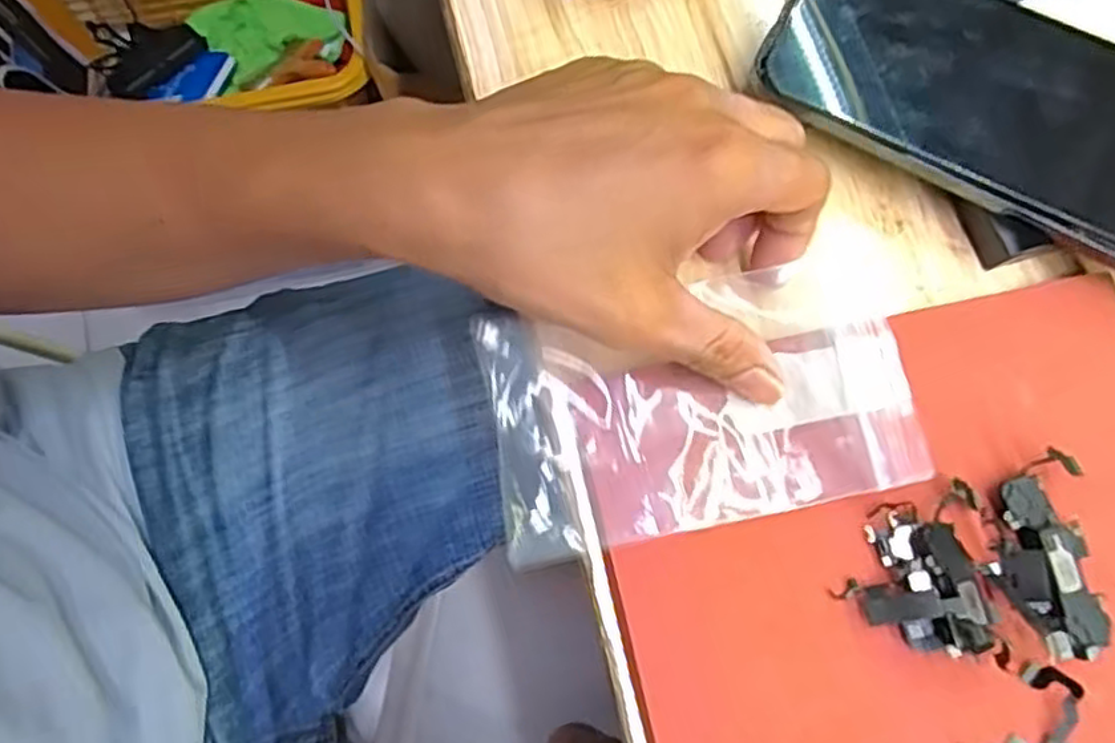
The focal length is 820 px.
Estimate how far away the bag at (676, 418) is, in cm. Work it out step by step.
Opposite edges: (498, 443), (905, 373)
True span ≈ 13.5 cm
Apparent span = √((905 − 498)² + (443 − 373)²) = 413 px
Depth = focal length × true span ÷ apparent span = 820 × 13.5 ÷ 413 = 26.8 cm
